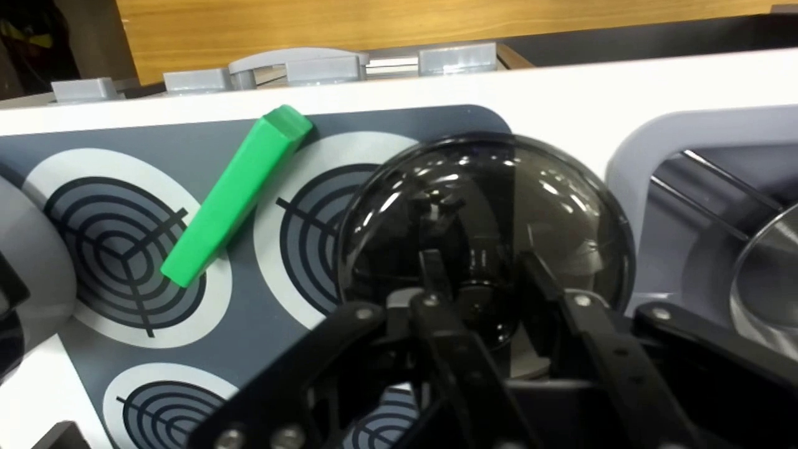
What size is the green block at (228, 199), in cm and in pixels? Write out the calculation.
True size ≈ 9.3 cm
Endpoints: (170, 279), (295, 109)
Size in pixels = √((295 − 170)² + (279 − 109)²) = 211 px
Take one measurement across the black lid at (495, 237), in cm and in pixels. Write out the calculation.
True size ≈ 11.3 cm
Endpoints: (358, 194), (632, 281)
Size in pixels = √((632 − 358)² + (281 − 194)²) = 287 px
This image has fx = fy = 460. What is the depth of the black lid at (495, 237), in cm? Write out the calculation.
Distance = focal length × true size ÷ size in pixels = 460 × 11.3 ÷ 287 = 18.1 cm
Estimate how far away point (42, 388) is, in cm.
29.3
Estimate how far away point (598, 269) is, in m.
0.178
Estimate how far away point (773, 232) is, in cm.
23.7
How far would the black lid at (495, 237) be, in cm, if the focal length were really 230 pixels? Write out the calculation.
Distance = focal length × true size ÷ size in pixels = 230 × 11.3 ÷ 287 = 9.1 cm
